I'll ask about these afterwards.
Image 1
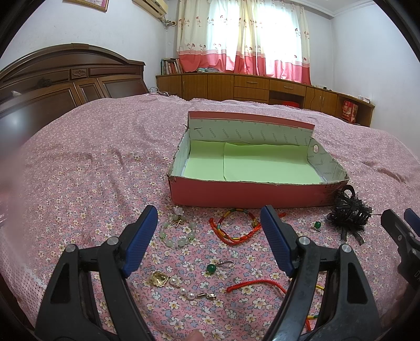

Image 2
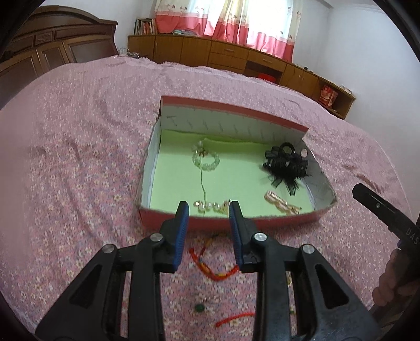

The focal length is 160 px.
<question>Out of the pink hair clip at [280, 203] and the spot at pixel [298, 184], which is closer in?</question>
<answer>pink hair clip at [280, 203]</answer>
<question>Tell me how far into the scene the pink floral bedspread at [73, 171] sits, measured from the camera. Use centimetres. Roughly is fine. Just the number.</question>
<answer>19</answer>
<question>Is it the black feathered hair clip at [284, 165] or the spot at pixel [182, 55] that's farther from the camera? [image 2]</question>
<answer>spot at pixel [182, 55]</answer>
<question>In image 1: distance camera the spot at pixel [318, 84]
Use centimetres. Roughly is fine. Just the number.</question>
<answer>203</answer>
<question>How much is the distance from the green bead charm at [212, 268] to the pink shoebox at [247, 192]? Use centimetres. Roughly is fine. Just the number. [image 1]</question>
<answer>10</answer>
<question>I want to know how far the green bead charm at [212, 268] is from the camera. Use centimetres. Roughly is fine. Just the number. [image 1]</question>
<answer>14</answer>
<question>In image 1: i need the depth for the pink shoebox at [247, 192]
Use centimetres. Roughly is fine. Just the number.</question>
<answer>19</answer>
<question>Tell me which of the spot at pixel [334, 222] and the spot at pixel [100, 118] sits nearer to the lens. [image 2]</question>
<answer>spot at pixel [334, 222]</answer>
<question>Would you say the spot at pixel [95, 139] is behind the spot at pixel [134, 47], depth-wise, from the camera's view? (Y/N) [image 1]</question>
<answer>N.</answer>
